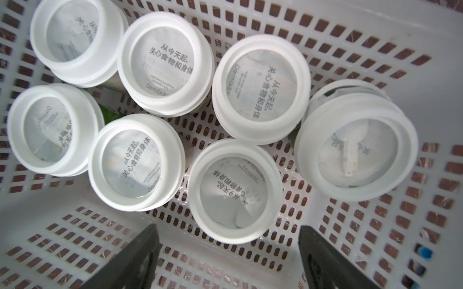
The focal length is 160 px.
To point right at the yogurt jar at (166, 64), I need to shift 48mm left and 82mm up.
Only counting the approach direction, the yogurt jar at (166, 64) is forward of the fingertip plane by 73mm.
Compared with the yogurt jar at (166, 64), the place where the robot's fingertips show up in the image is lower.
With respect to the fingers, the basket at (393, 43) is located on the right.
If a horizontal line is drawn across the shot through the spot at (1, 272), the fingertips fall above it.
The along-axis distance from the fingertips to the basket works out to 51mm.
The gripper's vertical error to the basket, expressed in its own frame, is 94mm up.
